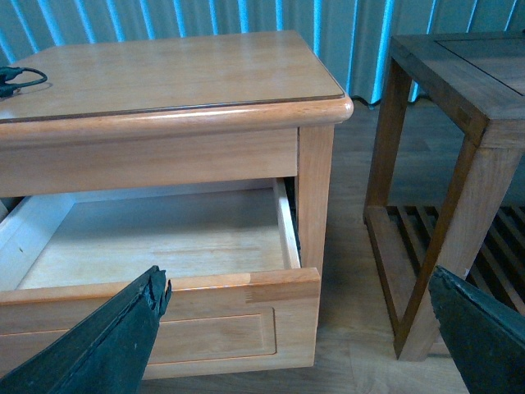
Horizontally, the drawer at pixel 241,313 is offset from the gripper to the left.
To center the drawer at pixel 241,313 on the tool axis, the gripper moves 2.7 cm to the left and 16.0 cm down.
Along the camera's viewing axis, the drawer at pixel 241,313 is 28.7 cm out.
